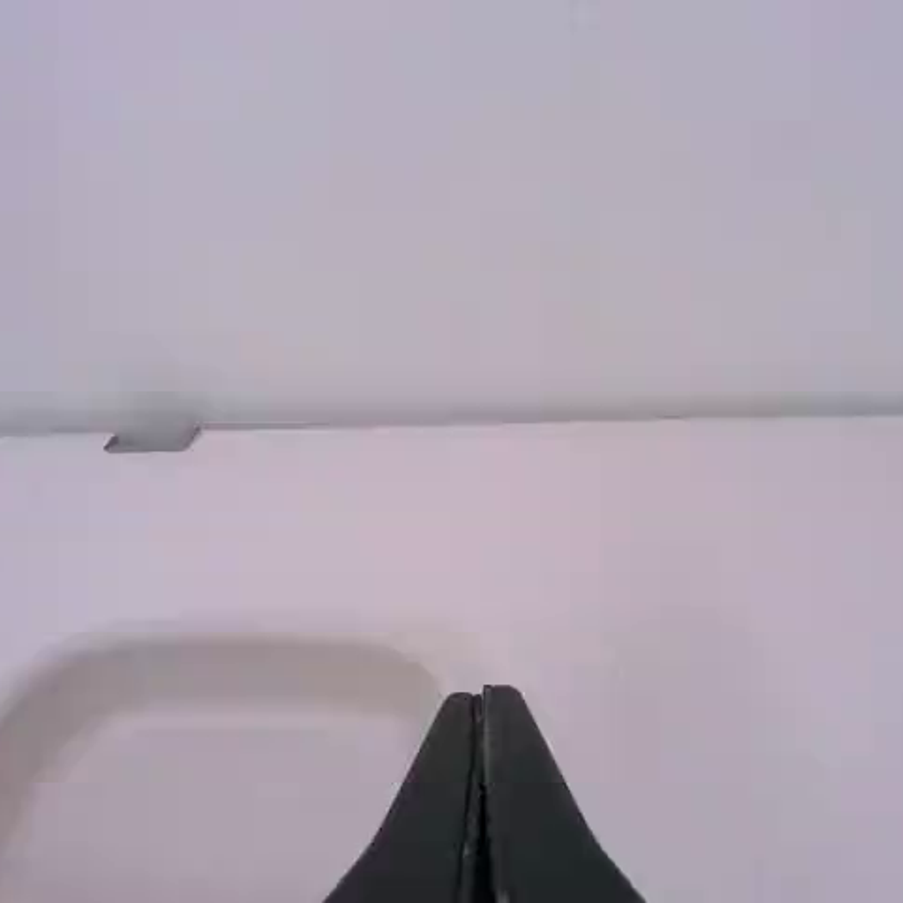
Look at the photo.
According to the wrist camera, the white dish seen at 162,755 sits relative to the claw's center line at 17.9 cm down.
The side-to-side move that centers the gripper on the white dish seen at 162,755 is 13.9 cm to the left.
Only counting the approach direction, the white dish seen at 162,755 is forward of the fingertip plane by 15.7 cm.
